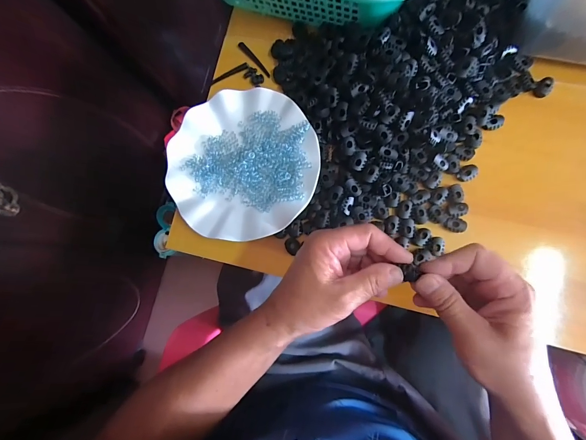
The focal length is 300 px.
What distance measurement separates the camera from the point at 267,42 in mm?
404

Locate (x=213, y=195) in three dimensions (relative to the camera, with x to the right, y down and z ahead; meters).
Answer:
(-0.099, -0.030, 0.379)

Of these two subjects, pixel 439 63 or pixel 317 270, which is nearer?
pixel 317 270

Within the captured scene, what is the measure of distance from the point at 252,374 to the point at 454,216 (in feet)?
0.897

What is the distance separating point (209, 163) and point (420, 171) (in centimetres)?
25.5

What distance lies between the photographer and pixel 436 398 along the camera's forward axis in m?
0.403

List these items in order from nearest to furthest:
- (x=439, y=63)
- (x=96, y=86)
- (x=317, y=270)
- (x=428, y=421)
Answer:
1. (x=317, y=270)
2. (x=439, y=63)
3. (x=428, y=421)
4. (x=96, y=86)

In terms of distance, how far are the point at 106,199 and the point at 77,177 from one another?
81mm

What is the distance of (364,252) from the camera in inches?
11.34

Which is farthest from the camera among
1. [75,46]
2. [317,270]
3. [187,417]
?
[75,46]

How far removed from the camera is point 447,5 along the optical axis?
1.062 ft

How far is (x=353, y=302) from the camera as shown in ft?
0.797

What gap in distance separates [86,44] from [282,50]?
1.084ft

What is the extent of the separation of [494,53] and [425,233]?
22.0 centimetres

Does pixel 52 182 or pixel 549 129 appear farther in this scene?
pixel 52 182

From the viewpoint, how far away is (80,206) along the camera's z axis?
611 mm

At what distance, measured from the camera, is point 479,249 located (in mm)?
241

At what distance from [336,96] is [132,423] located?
0.390m

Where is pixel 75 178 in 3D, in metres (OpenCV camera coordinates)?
(-0.423, -0.080, 0.592)

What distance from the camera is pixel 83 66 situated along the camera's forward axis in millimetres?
496

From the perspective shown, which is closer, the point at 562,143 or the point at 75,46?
the point at 562,143

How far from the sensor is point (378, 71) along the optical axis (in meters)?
0.329

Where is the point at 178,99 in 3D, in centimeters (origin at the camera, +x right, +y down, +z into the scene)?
(-25.9, -27.3, 68.7)
